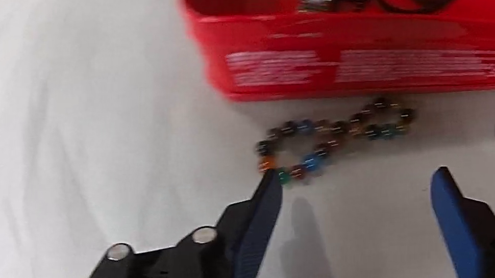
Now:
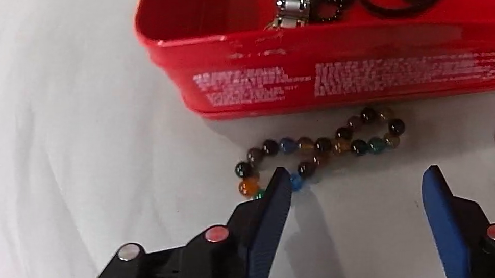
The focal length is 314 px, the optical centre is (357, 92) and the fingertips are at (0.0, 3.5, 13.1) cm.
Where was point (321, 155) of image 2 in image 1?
[339, 138]
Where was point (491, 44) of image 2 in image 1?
out of view
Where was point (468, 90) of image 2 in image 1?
[472, 86]
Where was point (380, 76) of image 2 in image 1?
[396, 67]
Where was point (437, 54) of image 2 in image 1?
[447, 49]
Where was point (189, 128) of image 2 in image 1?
[214, 108]
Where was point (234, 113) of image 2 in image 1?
[259, 95]
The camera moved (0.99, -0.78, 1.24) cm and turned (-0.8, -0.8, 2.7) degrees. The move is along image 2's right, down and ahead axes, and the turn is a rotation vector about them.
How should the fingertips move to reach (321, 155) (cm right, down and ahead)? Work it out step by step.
Match in image 1: (339, 138)
Lens distortion: small
With the camera's turn undone = (339, 138) rotated by (0.8, 0.8, -2.7) degrees = (346, 134)
Shift in x = 346 - 321 = 25 px
Pixels from centre = 346 - 357 = -11 px
Depth = (focal length * move right - pixels from centre * move ahead) / shift = (314 * 0.99 - (-11) * 1.24) / 25 = (310.86 - (-13.64)) / 25 = 324.5 / 25 = 13.0 cm
Right of the camera = (x - centre x) * depth / focal length = (321 - 357) * 13.0 / 314 = -1.5 cm
Down from the camera = (y - centre y) * depth / focal length = (155 - 92) * 13.0 / 314 = 2.6 cm
Offset = (right, down, depth) - fingertips = (-1.5, 2.6, 13.0) - (0.0, 3.5, 13.1) = (-1.5, -0.9, -0.1) cm
Between the fingers? yes
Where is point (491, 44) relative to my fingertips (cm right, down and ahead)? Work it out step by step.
Match in image 1: out of view, so can't triangulate
Depth by eye: about 11.4 cm
Right of the camera: about 5.3 cm
Down from the camera: about -1.9 cm
Offset = (right, down, depth) - fingertips = (5.3, -1.9, 11.4) - (0.0, 3.5, 13.1) = (5.3, -5.4, -1.7) cm
Between the fingers? no
